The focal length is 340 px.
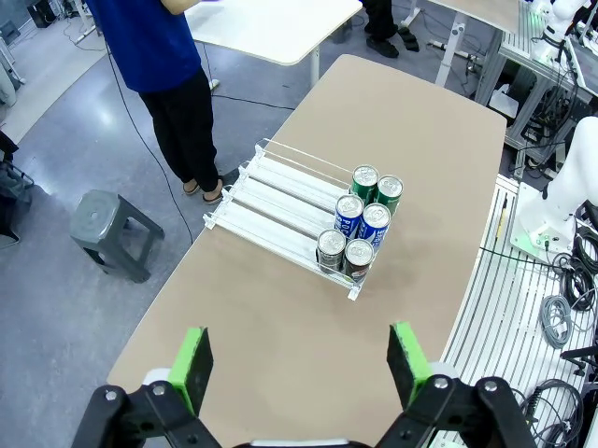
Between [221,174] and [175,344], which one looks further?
[221,174]

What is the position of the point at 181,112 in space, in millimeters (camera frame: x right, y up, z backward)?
(-462, 445, -1210)

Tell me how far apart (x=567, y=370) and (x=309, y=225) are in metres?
0.855

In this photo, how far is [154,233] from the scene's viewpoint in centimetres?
169.5

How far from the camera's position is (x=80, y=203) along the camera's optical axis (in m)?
1.364

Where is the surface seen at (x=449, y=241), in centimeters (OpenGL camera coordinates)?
(34.7, -3.5, -72.8)

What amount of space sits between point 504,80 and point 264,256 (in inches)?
86.89

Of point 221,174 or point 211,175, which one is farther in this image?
point 221,174

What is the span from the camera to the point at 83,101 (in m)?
2.348

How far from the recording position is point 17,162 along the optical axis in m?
2.088

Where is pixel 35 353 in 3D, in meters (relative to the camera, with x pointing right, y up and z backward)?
(-1.538, -0.737, -1.415)

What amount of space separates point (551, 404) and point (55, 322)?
7.409 ft

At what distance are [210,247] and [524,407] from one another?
0.891 m

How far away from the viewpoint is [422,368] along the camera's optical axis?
109mm

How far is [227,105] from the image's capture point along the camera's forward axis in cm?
220.6

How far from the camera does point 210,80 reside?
230.3 centimetres

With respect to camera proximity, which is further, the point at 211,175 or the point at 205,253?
the point at 211,175

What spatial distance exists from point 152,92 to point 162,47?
29.5 cm

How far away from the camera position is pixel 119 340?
1.484m

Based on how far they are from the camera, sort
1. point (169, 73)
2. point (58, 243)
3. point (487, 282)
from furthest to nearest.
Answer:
1. point (58, 243)
2. point (169, 73)
3. point (487, 282)

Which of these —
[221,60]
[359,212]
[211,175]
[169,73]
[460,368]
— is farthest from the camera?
[221,60]

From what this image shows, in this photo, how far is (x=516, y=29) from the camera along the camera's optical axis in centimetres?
120.2

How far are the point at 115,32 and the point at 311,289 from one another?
1.009m
